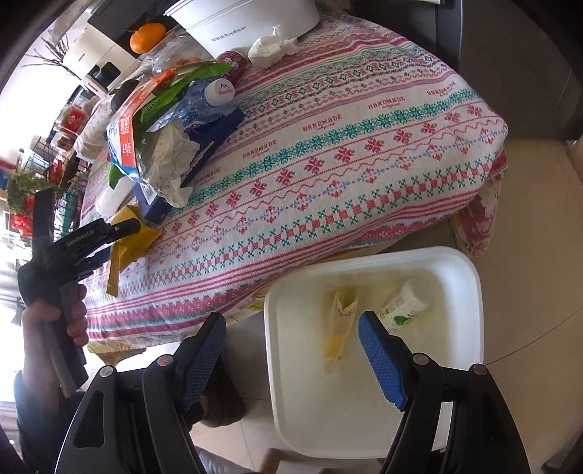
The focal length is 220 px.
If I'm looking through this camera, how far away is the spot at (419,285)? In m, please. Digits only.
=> 0.290
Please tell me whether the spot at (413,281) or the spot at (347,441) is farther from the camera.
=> spot at (413,281)
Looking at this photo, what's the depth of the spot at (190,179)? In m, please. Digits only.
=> 0.242
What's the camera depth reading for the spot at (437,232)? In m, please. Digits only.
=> 0.408
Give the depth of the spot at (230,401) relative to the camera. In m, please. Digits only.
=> 0.447
